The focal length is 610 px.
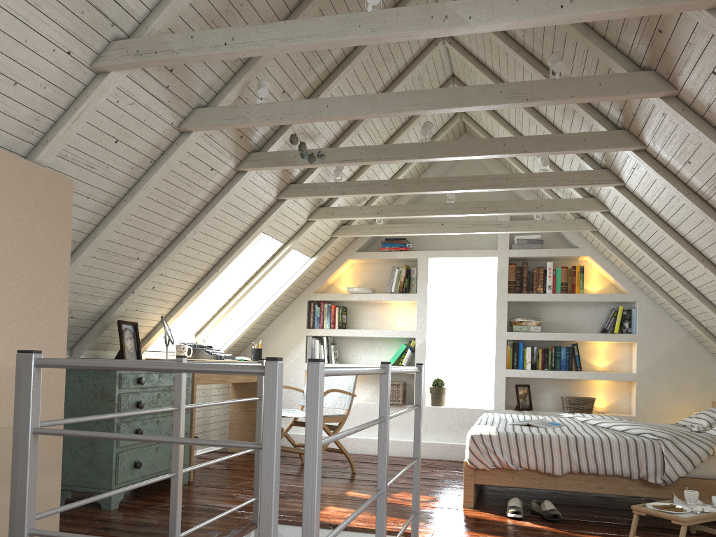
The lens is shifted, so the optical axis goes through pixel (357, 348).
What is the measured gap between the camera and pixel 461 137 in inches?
215

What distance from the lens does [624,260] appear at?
15.2ft

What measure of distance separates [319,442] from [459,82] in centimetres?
374

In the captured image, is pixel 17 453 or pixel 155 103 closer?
pixel 17 453

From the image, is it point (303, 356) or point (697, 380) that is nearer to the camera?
point (697, 380)

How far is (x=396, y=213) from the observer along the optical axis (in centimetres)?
441

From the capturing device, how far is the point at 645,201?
3448mm

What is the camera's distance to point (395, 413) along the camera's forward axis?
7.63 feet

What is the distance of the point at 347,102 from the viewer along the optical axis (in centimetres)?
264

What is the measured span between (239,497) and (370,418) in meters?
2.11

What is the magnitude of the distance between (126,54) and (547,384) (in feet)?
14.0

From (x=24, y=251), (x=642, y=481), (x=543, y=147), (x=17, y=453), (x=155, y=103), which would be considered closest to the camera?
(x=17, y=453)

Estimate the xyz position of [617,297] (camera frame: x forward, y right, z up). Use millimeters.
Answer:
(5086, 2143, 421)

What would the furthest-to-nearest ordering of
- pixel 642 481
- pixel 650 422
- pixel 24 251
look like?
pixel 650 422 > pixel 642 481 > pixel 24 251

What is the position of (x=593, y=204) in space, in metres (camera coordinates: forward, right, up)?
(4.08, 1.57, 0.95)

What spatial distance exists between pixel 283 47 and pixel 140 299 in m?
2.19

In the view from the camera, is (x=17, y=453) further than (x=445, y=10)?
No

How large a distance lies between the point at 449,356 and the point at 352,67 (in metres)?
3.04

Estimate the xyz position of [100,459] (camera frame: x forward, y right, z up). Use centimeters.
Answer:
(326, -137, -59)

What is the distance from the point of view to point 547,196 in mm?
5028

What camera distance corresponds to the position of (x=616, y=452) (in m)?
3.31

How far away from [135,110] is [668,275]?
3.34 m

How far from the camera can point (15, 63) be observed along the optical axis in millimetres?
2057
